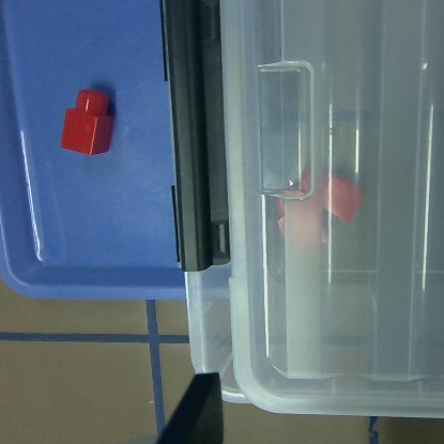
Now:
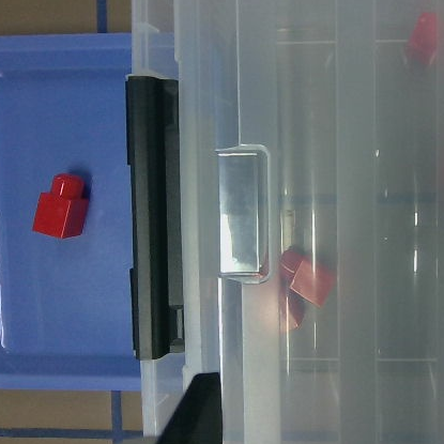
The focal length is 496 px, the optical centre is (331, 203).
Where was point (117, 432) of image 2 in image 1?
[153, 337]
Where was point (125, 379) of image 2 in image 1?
[159, 289]
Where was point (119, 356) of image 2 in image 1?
[152, 268]
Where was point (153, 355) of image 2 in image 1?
[198, 267]
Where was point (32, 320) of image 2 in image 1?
[66, 234]
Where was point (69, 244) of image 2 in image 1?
[97, 160]
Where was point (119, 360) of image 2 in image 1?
[152, 271]
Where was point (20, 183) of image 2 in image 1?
[43, 98]
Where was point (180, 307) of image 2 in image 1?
[222, 222]
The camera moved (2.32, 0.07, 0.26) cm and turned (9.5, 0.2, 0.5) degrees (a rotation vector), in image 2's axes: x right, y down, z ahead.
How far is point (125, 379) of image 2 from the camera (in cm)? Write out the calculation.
In image 1: (159, 289)
Lens distortion: small
Without the rotation = (159, 289) rotated by (-9.5, -0.2, -0.5) degrees = (151, 379)
Shift in x = 151 - 125 = 26 px
Pixels from centre = 151 - 331 = -180 px
Depth = (focal length · move right - pixels from centre · move ahead) / shift = (496 · 2.32 - (-180) · 0.26) / 26 = (1150.72 - (-46.8)) / 26 = 1197.52 / 26 = 46.1 cm
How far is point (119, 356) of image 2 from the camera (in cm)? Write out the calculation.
In image 1: (152, 268)
Lens distortion: small
Without the rotation = (152, 268) rotated by (-9.5, -0.2, -0.5) degrees = (144, 356)
Shift in x = 144 - 119 = 25 px
Pixels from centre = 144 - 331 = -187 px
Depth = (focal length · move right - pixels from centre · move ahead) / shift = (496 · 2.32 - (-187) · 0.26) / 25 = (1150.72 - (-48.62)) / 25 = 1199.34 / 25 = 48.0 cm
